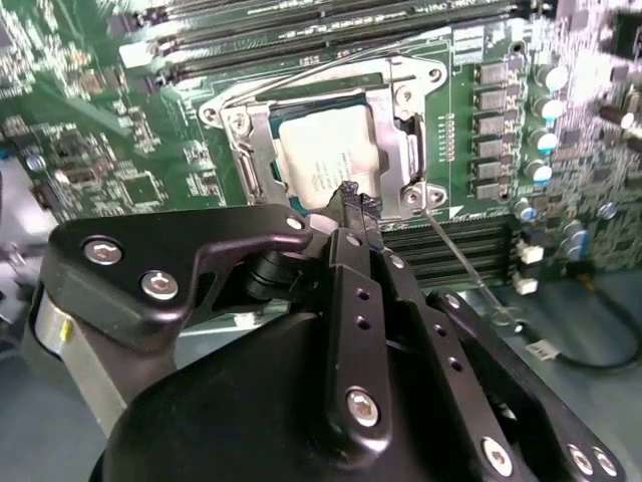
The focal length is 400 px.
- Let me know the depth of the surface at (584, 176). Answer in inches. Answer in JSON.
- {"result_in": 7}
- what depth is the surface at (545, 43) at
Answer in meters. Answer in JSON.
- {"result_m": 0.15}
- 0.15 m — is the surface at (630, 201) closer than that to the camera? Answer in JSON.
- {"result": false}
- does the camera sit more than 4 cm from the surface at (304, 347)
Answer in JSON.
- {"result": true}
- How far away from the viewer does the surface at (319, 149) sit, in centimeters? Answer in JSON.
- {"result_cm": 17}
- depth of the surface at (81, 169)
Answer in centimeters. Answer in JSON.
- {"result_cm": 17}
